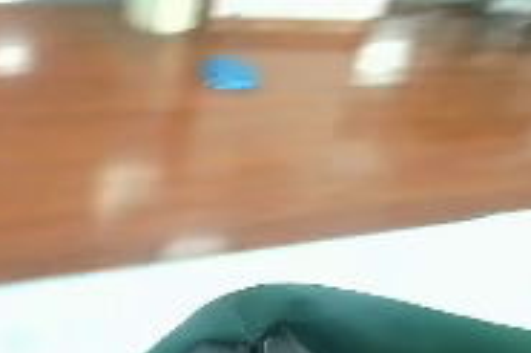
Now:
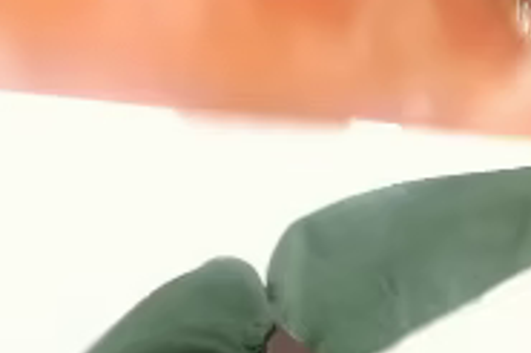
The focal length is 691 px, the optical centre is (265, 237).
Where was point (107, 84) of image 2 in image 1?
[206, 200]
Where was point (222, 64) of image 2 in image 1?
[310, 164]
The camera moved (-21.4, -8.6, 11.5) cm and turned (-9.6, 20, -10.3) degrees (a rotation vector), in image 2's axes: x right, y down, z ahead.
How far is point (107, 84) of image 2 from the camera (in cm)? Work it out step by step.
Match in image 1: (206, 200)
Lens distortion: small
Without the rotation = (206, 200) rotated by (9.6, -20, 10.3) degrees = (-40, 37)
Parallax in x = -40 - 107 = -147 px
Pixels from centre = -40 - 265 = -305 px
Depth = (focal length · move right - pixels from centre · move ahead) / parallax = (691 · (-21.4) - (-305) · 11.5) / (-147) = (-14787.4 - (-3507.5)) / (-147) = -11279.9 / (-147) = 76.7 cm
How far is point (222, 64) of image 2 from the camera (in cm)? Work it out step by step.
Match in image 1: (310, 164)
Lens distortion: small
Without the rotation = (310, 164) rotated by (9.6, -20, 10.3) degrees = (86, 25)
Parallax in x = 86 - 222 = -136 px
Pixels from centre = 86 - 265 = -179 px
Depth = (focal length · move right - pixels from centre · move ahead) / parallax = (691 · (-21.4) - (-179) · 11.5) / (-136) = (-14787.4 - (-2058.5)) / (-136) = -12728.9 / (-136) = 93.6 cm
